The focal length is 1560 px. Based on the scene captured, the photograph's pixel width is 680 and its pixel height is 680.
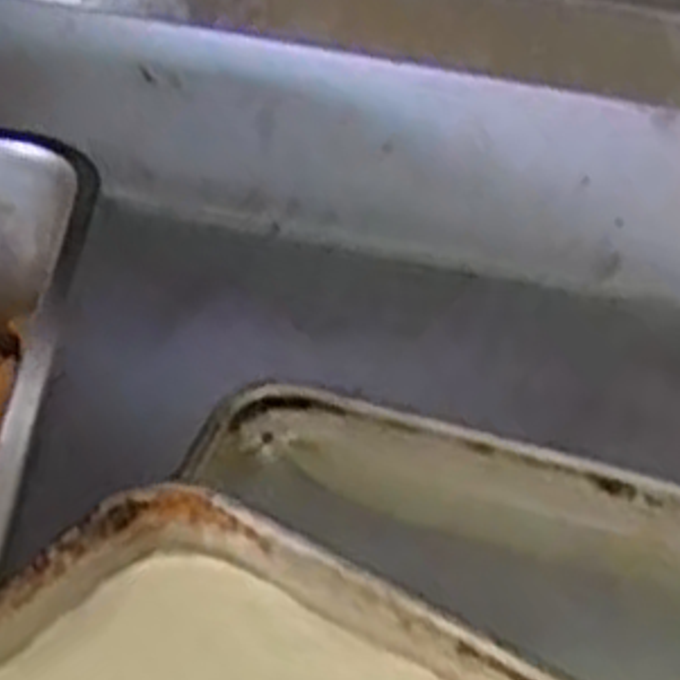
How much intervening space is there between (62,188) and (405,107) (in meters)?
0.284

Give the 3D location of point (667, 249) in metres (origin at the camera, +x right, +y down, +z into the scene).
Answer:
(0.213, -0.060, 1.038)

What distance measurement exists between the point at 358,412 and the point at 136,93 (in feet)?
1.183

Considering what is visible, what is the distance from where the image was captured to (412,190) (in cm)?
104.1

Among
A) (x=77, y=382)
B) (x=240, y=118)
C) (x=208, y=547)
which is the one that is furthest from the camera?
(x=240, y=118)

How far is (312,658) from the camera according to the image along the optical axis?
583mm

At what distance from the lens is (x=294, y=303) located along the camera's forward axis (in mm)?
931

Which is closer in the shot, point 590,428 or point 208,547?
point 208,547

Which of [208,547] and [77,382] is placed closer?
[208,547]

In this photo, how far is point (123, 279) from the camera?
0.845 metres

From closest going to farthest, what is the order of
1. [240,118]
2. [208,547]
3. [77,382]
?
1. [208,547]
2. [77,382]
3. [240,118]

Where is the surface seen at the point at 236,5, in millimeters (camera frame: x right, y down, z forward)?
(-45, -147, 680)

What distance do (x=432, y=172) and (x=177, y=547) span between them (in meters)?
0.464

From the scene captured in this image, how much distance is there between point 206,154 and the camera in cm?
103.9

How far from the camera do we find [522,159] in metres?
1.006

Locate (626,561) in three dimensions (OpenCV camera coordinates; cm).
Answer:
(12.7, 9.8, 71.4)

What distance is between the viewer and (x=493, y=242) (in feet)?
3.446

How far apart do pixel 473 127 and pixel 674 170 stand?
12.8 centimetres

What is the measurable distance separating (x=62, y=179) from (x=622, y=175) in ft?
1.266

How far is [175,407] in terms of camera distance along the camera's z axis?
0.921m

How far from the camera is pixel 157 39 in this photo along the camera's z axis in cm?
97.3

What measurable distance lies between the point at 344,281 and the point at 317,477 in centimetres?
21.1
